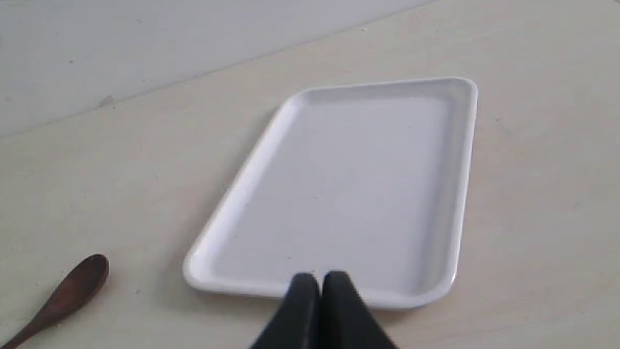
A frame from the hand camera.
[INFO] the tray at (x=351, y=183) lateral displacement (metres; use signs: + is right): +0.027
[INFO] the spoon at (x=87, y=277) side-to-side offset (metres; use signs: + is right): -0.176
[INFO] the spoon at (x=87, y=277) camera depth (metres): 0.392
